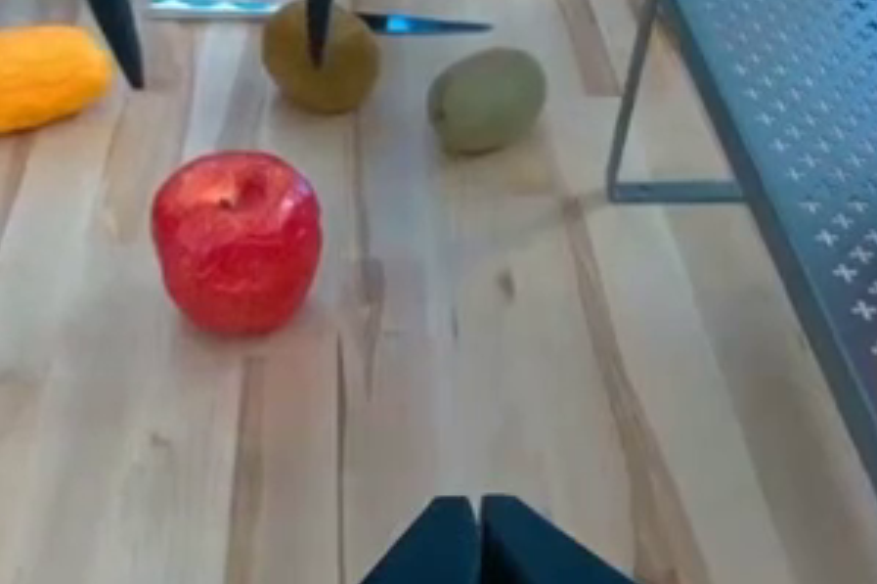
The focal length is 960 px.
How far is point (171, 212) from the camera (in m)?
0.406
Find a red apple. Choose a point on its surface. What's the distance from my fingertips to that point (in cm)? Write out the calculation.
Where the fingertips would meet: pixel (498, 548), depth ≈ 10.9 cm
Red apple: pixel (239, 203), depth ≈ 40.7 cm
Forward = object depth - fingertip depth = 40.7 - 10.9 = 29.8 cm
Right of the fingertips ≈ -8.1 cm
Down from the fingertips ≈ -9.6 cm
Total distance = sqrt(forward^2 + right^2 + down^2) = sqrt(29.8^2 + (-8.1)^2 + (-9.6)^2) = 32.3 cm
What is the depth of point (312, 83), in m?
0.547
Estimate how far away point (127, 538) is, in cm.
37.7
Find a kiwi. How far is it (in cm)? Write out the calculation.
Pixel: (491, 86)
Edges: (434, 127), (541, 73)
Apparent size = sqrt((541 - 434)^2 + (127 - 73)^2) = 120 px
Physical size ≈ 6.9 cm
Distance = focal length * physical size / apparent size = 960 * 6.9 / 120 = 55.2 cm
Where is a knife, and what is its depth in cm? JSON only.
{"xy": [171, 7], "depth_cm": 63.6}
